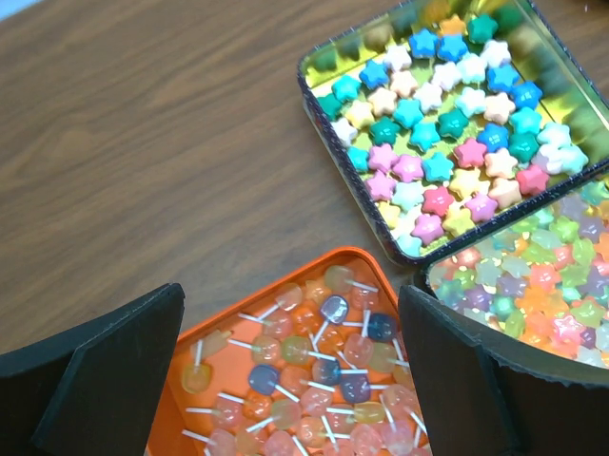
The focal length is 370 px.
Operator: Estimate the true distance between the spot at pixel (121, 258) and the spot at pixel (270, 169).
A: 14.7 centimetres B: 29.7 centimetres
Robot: A
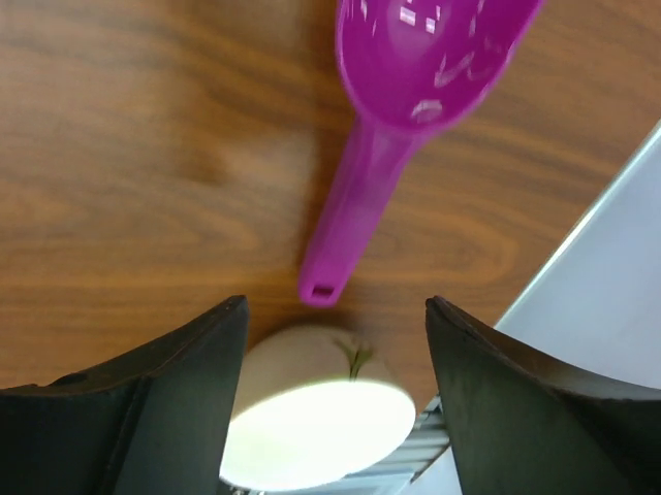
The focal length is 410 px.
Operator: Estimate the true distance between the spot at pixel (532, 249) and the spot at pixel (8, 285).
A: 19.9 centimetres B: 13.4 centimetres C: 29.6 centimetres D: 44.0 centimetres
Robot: C
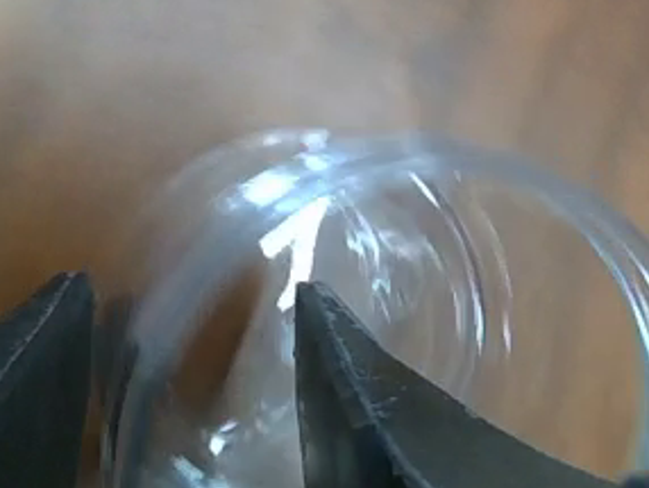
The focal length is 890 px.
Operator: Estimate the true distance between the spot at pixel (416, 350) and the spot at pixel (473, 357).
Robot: 1.3 centimetres
